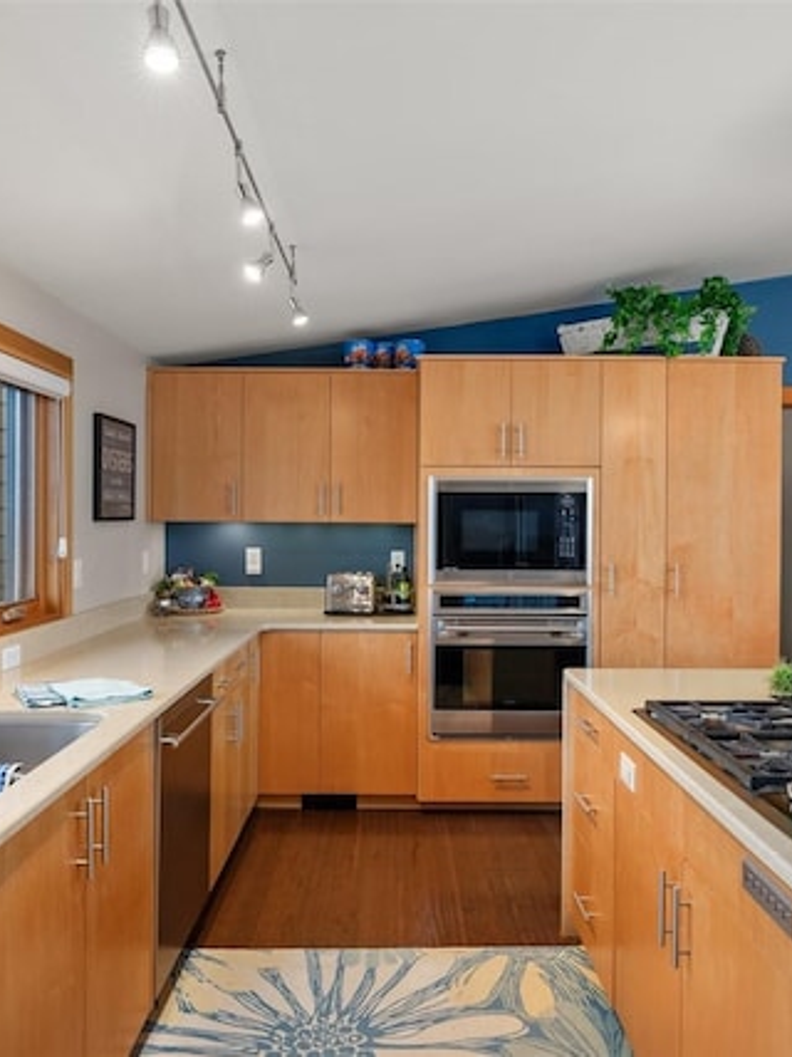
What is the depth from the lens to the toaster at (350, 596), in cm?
424.2
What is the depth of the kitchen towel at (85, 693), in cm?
217.2
